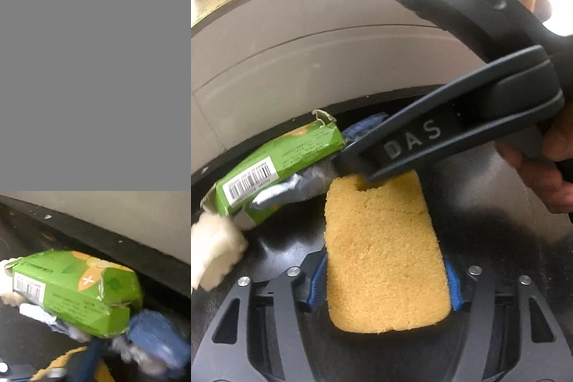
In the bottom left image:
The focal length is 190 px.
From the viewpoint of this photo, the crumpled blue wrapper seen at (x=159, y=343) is 92 mm away.
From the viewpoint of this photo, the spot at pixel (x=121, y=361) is 131 mm away.
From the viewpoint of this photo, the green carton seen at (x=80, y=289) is 107 mm away.
